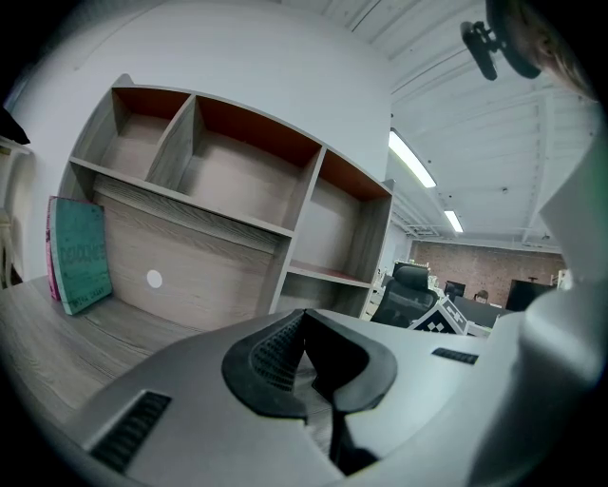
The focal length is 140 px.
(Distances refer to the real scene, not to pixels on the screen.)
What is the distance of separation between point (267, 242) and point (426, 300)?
4.100 ft

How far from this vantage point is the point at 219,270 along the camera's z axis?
341mm

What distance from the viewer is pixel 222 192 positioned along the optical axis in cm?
33.2

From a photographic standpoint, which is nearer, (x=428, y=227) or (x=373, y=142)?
(x=373, y=142)

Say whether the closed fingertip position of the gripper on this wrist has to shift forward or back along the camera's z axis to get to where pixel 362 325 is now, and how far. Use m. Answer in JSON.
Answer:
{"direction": "back", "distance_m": 0.031}

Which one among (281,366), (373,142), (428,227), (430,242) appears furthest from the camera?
(430,242)

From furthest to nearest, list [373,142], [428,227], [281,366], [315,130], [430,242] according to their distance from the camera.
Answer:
[430,242], [428,227], [373,142], [315,130], [281,366]

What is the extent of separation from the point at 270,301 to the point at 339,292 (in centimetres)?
27.3

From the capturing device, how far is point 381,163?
53.2 centimetres

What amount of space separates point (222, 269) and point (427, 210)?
4343 mm

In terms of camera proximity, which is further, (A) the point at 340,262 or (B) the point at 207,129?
(A) the point at 340,262

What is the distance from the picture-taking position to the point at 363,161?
0.493 m

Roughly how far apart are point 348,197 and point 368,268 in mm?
248

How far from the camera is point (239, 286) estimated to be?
36.2 cm

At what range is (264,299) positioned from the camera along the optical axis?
320mm

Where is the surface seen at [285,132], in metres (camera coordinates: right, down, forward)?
(-0.038, -0.239, 0.270)

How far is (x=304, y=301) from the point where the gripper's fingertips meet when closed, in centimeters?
35.8

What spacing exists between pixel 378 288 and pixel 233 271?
2.731 metres

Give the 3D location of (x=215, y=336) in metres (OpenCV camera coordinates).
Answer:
(-0.048, 0.052, 0.063)

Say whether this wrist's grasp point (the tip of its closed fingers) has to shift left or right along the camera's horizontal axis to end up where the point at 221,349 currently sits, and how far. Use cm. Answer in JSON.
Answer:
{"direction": "left", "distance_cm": 4.6}

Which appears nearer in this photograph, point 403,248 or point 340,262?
point 340,262

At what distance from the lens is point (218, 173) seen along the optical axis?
1.059 ft

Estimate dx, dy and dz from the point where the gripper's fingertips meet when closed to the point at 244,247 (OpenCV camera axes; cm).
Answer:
(-16.1, -3.6, 25.1)

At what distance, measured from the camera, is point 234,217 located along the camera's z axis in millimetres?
230

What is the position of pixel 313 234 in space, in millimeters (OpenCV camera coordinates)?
(31, -21, 434)

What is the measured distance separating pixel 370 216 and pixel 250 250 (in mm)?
382

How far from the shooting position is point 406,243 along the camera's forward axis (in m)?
4.695
